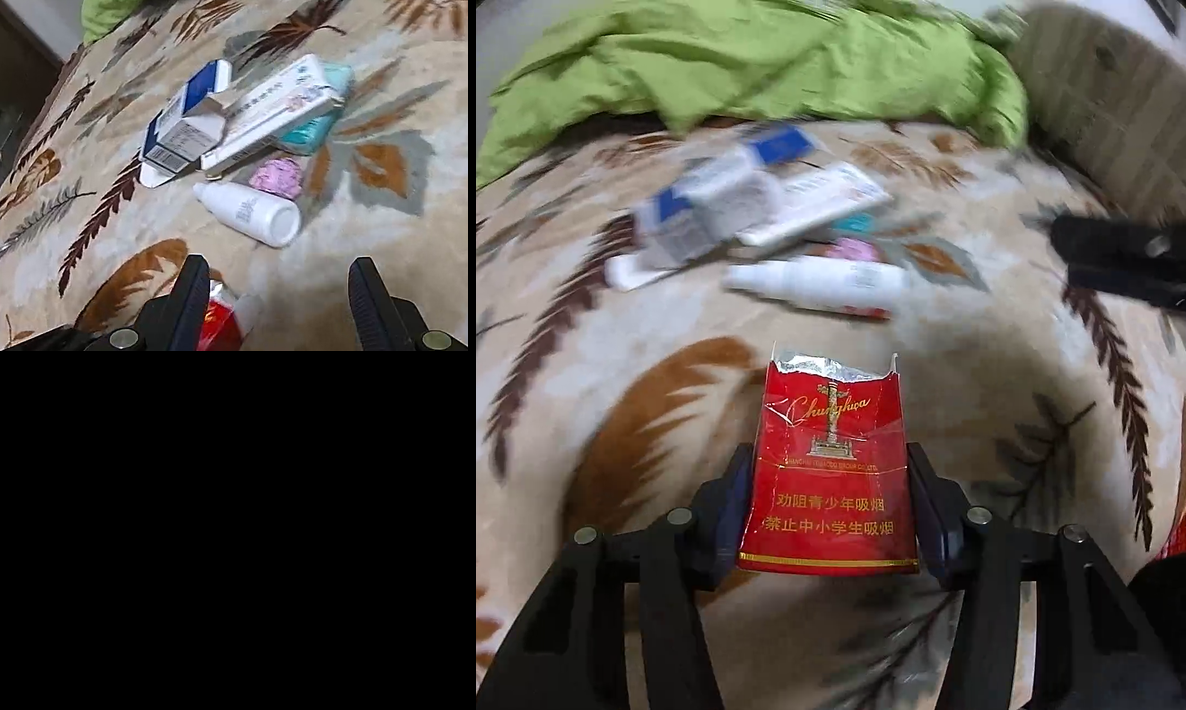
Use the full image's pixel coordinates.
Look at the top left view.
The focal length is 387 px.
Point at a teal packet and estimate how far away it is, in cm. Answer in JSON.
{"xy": [321, 120], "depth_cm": 26.6}
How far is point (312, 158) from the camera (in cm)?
27.0
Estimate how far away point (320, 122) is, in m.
0.266
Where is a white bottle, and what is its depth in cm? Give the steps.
Pixel: (249, 211)
Edge pixels: (237, 232), (255, 189)
Apparent size = √((255 - 237)² + (232 - 189)²) = 47 px
True size ≈ 2.9 cm
Depth = focal length · true size / apparent size = 387 · 2.9 / 47 = 23.9 cm
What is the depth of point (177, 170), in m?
0.315
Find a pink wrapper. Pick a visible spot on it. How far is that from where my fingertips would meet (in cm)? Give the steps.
Where the fingertips would meet: at (281, 269), depth ≈ 12.9 cm
Pink wrapper: at (277, 178), depth ≈ 24.5 cm
Forward = object depth - fingertip depth = 24.5 - 12.9 = 11.6 cm
Right of the fingertips ≈ -0.1 cm
Down from the fingertips ≈ -2.7 cm
Distance = √(forward² + right² + down²) = √(11.6² + (-0.1)² + (-2.7)²) = 11.9 cm
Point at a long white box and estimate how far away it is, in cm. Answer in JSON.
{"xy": [277, 107], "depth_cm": 27.2}
